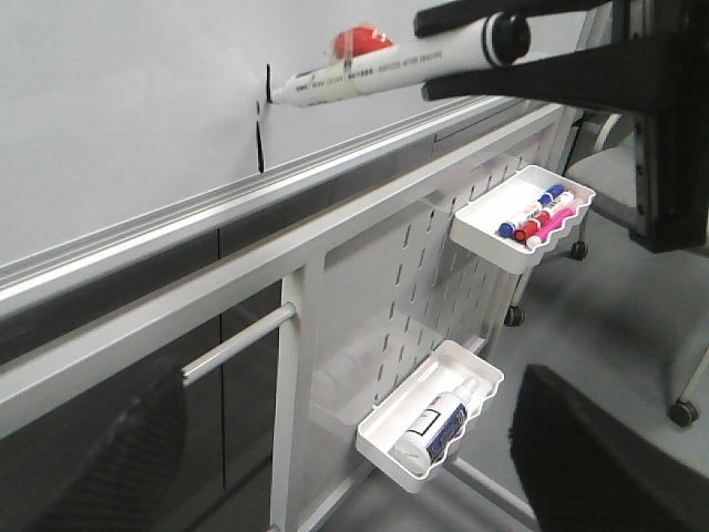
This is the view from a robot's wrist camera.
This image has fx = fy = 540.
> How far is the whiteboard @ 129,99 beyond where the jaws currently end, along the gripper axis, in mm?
120 mm
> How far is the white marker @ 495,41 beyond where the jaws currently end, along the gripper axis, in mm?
85 mm
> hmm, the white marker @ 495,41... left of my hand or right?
right
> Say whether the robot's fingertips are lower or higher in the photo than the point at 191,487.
higher
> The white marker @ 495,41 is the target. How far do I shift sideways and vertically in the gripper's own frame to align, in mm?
right: 46 mm, then up: 71 mm
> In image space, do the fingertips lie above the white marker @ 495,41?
no
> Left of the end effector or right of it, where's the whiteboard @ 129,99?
left
